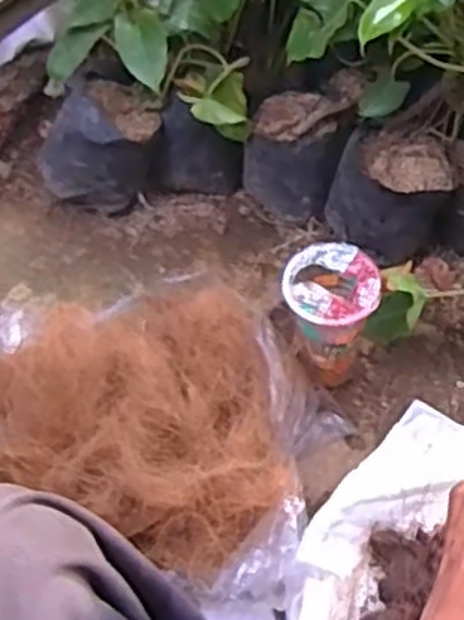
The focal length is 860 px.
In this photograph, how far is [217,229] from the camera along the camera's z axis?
1048 millimetres

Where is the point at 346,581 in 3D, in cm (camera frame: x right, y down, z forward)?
(10.7, 25.2, 79.6)

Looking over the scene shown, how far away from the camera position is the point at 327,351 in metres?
0.859

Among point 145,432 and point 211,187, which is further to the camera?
point 211,187

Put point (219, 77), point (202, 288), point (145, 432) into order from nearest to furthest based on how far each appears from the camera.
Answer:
point (145, 432), point (202, 288), point (219, 77)

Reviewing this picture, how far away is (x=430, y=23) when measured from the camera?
0.874 metres

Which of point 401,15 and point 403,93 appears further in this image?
point 403,93

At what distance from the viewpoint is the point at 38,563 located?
0.366 metres

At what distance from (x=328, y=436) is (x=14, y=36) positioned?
0.665 meters

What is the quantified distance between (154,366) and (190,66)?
0.406 meters

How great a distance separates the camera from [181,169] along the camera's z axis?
1.052m

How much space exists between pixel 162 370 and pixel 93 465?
0.318ft

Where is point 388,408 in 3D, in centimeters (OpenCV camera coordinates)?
(16.8, 10.5, 91.2)

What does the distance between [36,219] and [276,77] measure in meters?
0.340

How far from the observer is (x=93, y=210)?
1.094 metres

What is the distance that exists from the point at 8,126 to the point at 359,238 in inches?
19.06

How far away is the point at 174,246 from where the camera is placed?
106.5 cm

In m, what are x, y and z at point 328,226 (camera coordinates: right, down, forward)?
(0.117, -0.100, 1.029)

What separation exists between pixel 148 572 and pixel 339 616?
368 millimetres

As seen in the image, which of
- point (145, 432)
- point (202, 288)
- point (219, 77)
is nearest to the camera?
point (145, 432)

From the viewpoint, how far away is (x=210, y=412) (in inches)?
29.17

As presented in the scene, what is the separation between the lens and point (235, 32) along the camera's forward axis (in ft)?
3.386
